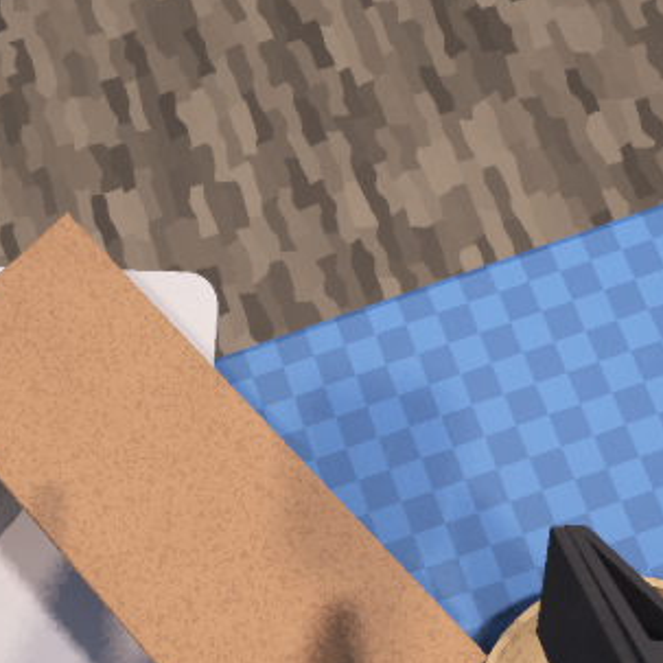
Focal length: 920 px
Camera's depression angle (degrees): 78 degrees
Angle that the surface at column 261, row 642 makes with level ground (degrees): 0 degrees
